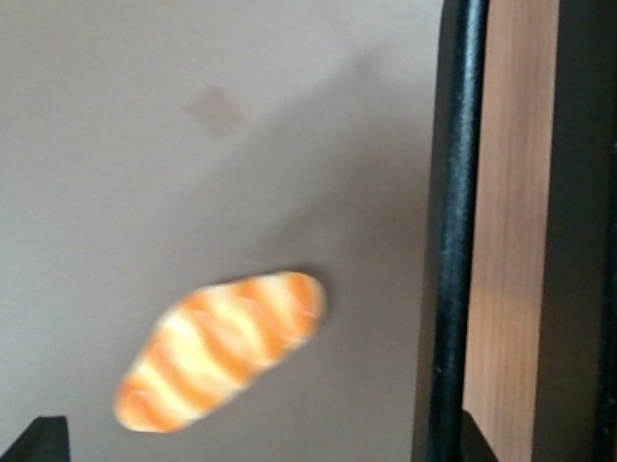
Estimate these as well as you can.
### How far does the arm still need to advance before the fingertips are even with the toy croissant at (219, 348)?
20.5 centimetres

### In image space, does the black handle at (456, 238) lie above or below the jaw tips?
above

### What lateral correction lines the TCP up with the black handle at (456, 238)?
4.5 centimetres right

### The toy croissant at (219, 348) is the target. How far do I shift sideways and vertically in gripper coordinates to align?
3.2 centimetres left / 7.5 centimetres down

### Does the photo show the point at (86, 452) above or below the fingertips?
below

